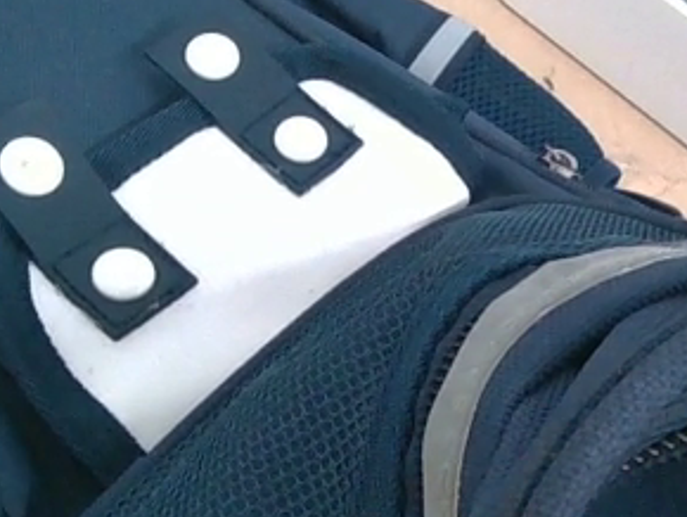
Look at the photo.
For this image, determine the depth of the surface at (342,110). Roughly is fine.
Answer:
0.27 m
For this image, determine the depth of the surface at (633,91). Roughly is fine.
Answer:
0.43 m
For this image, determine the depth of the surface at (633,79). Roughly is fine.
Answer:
0.43 m
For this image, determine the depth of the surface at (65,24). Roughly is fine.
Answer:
0.28 m
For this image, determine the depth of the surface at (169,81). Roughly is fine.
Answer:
0.27 m
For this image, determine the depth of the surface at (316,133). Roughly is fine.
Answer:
0.26 m
